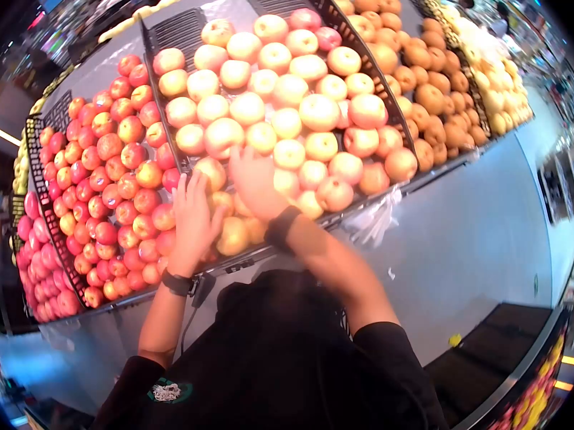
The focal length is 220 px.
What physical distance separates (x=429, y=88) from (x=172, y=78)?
707 mm

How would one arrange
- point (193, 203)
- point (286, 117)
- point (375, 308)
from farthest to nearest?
point (286, 117) > point (193, 203) > point (375, 308)

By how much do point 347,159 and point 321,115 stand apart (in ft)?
0.41

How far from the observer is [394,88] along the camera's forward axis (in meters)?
0.48

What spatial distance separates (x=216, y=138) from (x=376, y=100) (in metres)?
0.35

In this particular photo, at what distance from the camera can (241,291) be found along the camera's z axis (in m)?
0.58

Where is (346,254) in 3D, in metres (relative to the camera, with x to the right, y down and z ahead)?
(0.089, 0.059, 0.318)

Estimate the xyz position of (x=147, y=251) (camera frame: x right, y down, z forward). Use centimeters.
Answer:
(-35.2, 9.0, 47.2)

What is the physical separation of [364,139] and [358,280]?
34.1cm

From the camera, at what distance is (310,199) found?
1.625ft

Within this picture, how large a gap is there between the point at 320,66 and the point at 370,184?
31.2cm

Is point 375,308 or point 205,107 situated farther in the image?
point 205,107

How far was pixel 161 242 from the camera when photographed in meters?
0.48

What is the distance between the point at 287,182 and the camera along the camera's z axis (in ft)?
1.55

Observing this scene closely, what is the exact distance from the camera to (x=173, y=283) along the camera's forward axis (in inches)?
12.94

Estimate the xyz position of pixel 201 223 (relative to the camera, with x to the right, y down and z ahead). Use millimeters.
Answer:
(-149, 14, 366)

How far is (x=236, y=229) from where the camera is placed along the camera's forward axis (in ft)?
1.48

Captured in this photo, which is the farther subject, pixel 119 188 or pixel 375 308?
pixel 119 188

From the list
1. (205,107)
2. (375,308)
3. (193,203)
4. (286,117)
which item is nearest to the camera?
(375,308)

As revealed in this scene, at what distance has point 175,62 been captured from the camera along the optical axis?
1.241 ft

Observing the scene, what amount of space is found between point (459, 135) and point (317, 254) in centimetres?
59.5

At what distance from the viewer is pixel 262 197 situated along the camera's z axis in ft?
1.16
